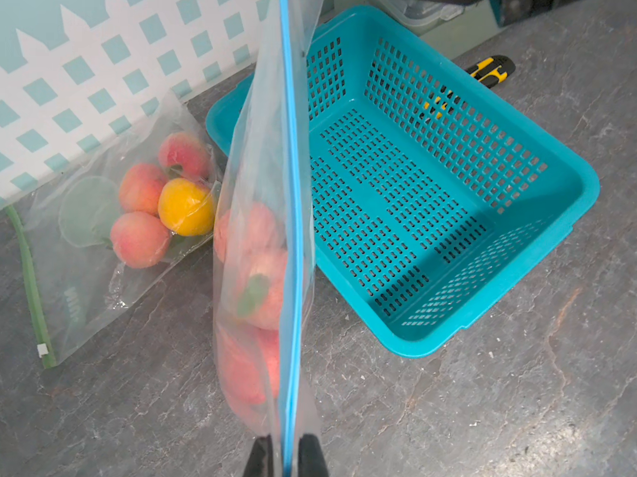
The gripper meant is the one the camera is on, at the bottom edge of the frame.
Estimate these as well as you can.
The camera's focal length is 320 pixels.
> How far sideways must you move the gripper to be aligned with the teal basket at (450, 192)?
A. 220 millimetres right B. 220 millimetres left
A. 220 millimetres right
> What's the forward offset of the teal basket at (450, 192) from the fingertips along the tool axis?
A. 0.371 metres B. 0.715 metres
A. 0.371 metres
